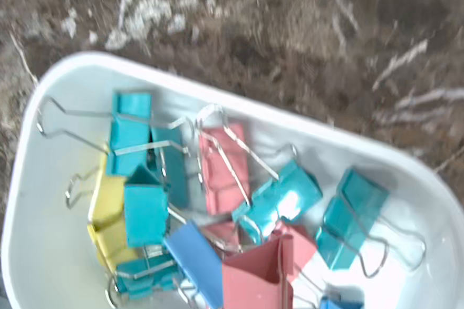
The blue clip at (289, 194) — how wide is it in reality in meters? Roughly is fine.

0.03m

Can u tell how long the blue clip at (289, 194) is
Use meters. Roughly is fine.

0.05m

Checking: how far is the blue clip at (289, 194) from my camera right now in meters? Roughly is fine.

0.21m

